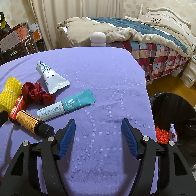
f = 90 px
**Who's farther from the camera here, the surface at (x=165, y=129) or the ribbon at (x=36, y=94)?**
surface at (x=165, y=129)

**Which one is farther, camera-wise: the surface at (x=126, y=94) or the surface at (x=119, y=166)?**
surface at (x=126, y=94)

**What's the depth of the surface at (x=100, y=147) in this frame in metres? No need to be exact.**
0.10

